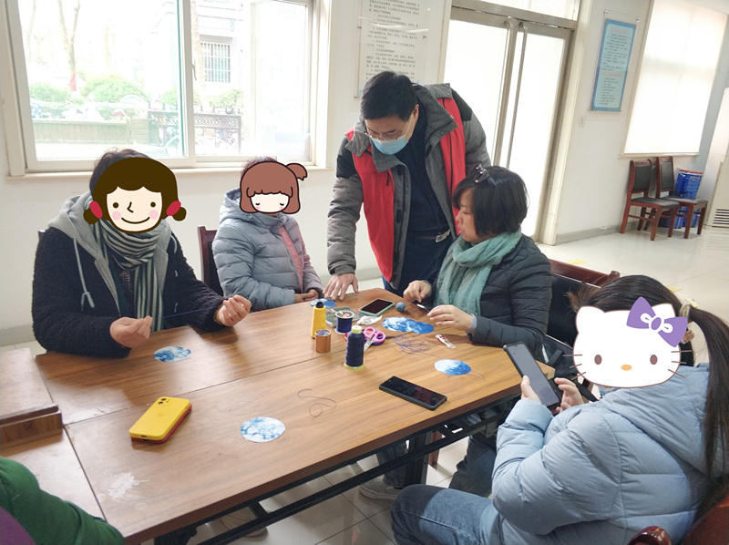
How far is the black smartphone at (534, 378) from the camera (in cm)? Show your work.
Opposite edges: (510, 344), (557, 407)
True size across the view ≈ 18.9 cm
Size in pixels = √((557 - 510)² + (407 - 344)²) = 79 px
Focal length ≈ 570 px
Depth = focal length · true size / size in pixels = 570 · 18.9 / 79 = 136.4 cm
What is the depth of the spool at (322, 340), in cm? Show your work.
Opposite edges: (322, 329), (322, 353)
True size across the view ≈ 7.1 cm
Size in pixels = 353 - 329 = 24 px
Depth = focal length · true size / size in pixels = 570 · 7.1 / 24 = 168.6 cm
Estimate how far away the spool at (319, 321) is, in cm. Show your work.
Opposite edges: (317, 301), (314, 338)
True size across the view ≈ 11.5 cm
Size in pixels = √((317 - 314)² + (338 - 301)²) = 37 px
Depth = focal length · true size / size in pixels = 570 · 11.5 / 37 = 177.2 cm
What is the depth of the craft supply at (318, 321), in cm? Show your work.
Opposite edges: (317, 301), (314, 338)
True size across the view ≈ 11.5 cm
Size in pixels = √((317 - 314)² + (338 - 301)²) = 37 px
Depth = focal length · true size / size in pixels = 570 · 11.5 / 37 = 177.2 cm
